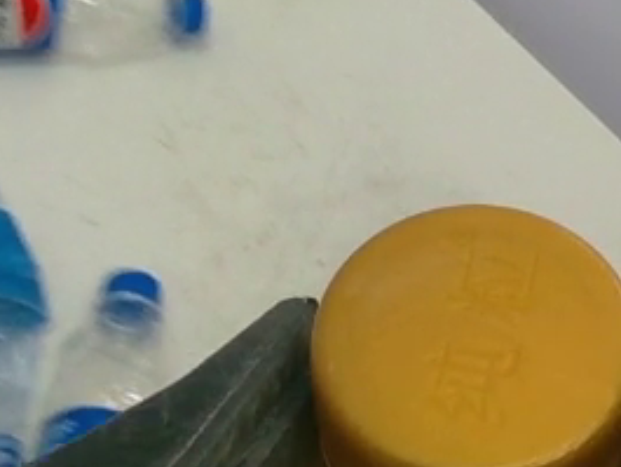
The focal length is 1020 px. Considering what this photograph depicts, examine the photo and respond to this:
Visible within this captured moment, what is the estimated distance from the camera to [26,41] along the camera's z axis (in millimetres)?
642

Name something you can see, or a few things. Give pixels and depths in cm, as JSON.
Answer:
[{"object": "orange cap", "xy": [476, 353], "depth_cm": 11.3}]

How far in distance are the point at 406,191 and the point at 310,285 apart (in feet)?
0.371

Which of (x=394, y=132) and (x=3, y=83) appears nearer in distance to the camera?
(x=3, y=83)

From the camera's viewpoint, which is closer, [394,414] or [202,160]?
[394,414]

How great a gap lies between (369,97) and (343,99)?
2.1 centimetres

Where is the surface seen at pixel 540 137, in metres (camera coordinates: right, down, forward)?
(0.179, -0.075, 0.771)

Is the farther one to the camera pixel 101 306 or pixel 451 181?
pixel 451 181

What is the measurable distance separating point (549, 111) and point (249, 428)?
729 mm

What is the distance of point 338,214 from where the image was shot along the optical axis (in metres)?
0.661

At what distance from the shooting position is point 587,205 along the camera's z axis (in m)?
0.738

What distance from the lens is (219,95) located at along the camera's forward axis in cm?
69.7

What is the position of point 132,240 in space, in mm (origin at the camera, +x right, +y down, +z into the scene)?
(-97, 4, 605)

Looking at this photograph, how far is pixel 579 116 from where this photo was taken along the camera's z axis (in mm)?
805

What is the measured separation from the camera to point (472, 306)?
0.386 feet

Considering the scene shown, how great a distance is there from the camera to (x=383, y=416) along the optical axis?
0.362ft

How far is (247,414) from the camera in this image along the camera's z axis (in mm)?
104

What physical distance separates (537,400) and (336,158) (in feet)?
1.926
